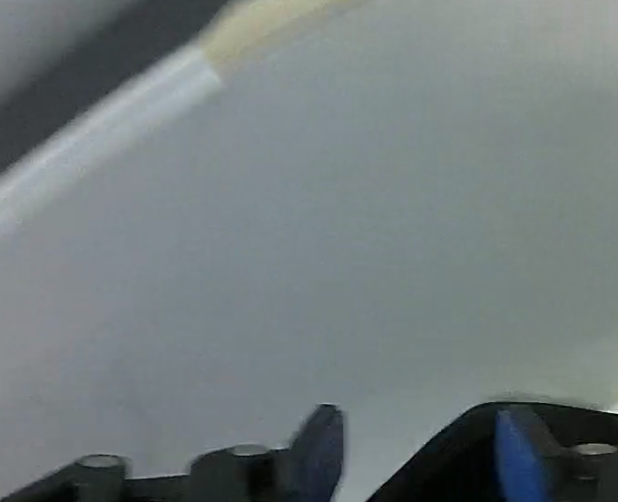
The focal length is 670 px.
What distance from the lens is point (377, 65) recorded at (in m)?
0.272

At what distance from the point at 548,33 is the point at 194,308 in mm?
210

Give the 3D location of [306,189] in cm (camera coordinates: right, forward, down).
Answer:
(-0.1, 30.1, -2.7)

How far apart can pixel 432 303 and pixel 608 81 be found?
0.135 meters

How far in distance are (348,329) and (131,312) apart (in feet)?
0.366

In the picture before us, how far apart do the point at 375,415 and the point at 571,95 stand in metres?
0.196

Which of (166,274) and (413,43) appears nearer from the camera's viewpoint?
(413,43)

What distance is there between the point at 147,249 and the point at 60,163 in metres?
0.059

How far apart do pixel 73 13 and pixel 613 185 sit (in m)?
0.333

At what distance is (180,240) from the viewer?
317 millimetres

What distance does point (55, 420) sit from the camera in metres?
0.380

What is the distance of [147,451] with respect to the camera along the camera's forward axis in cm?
38.5

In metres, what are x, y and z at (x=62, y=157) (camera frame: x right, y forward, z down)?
(-0.119, 0.306, -0.043)

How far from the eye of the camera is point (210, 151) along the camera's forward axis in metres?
0.295

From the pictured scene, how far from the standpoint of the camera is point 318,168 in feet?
0.968

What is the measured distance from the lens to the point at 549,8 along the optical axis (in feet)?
0.833

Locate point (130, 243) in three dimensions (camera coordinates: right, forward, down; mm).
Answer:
(-87, 321, -3)

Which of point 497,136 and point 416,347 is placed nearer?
point 497,136

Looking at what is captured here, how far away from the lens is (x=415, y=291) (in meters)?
0.321

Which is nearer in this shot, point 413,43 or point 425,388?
point 413,43

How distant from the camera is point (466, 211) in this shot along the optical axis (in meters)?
0.300
